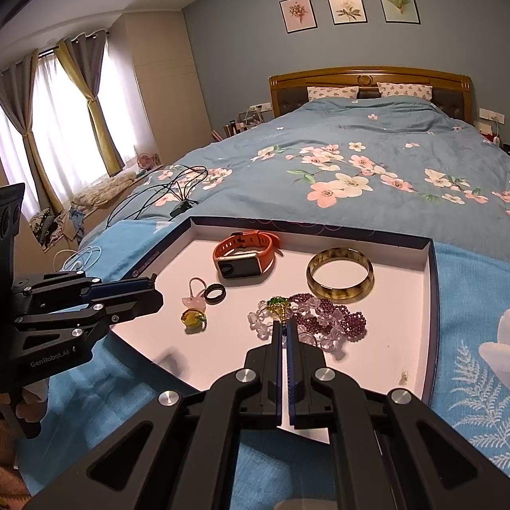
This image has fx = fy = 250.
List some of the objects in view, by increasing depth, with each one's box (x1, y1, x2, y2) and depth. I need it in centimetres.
1. shallow white box: [114, 217, 439, 402]; 15.9 cm
2. purple beaded bracelet: [248, 293, 366, 353]; 18.2 cm
3. tortoiseshell bangle bracelet: [306, 248, 375, 300]; 20.0 cm
4. pink keychain charm: [181, 277, 207, 329]; 20.3 cm
5. orange smartwatch: [213, 231, 281, 279]; 23.6 cm
6. black cable: [106, 165, 209, 229]; 94.8 cm
7. wooden bed: [269, 67, 473, 124]; 117.3 cm
8. floral pillow: [377, 83, 433, 101]; 137.6 cm
9. floral pillow: [307, 86, 359, 101]; 166.2 cm

